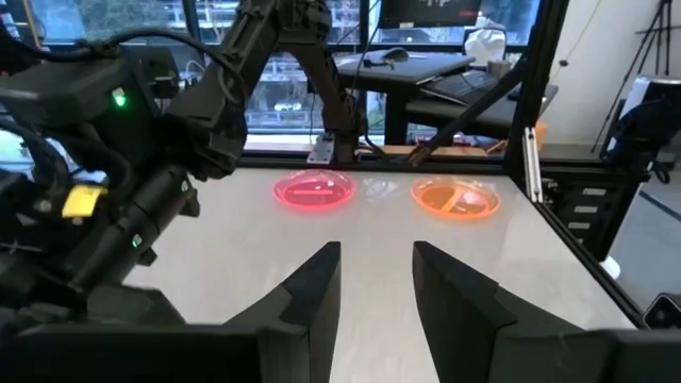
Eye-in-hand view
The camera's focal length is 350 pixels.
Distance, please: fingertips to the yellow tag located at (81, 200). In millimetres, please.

170 millimetres

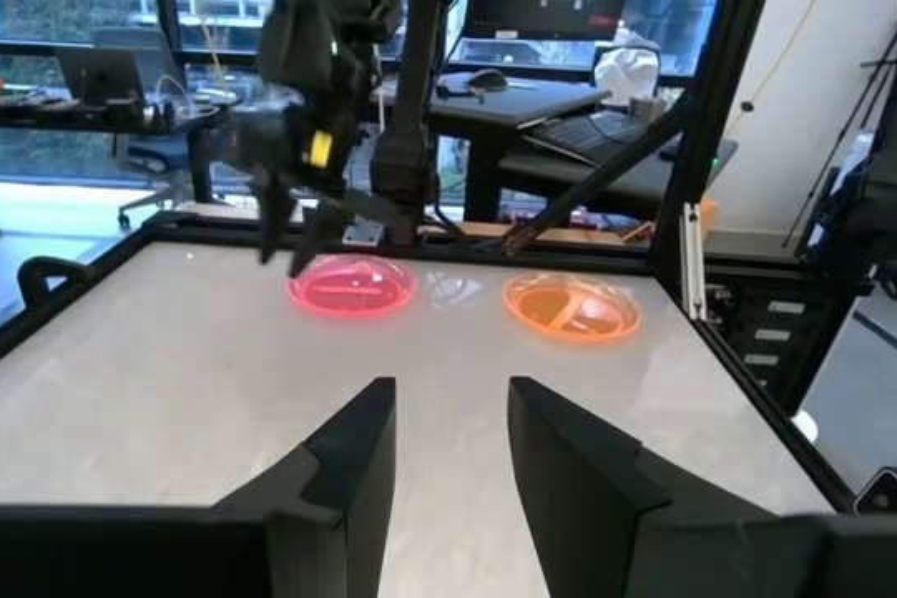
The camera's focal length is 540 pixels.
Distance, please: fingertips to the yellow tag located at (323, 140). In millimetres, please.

371 millimetres

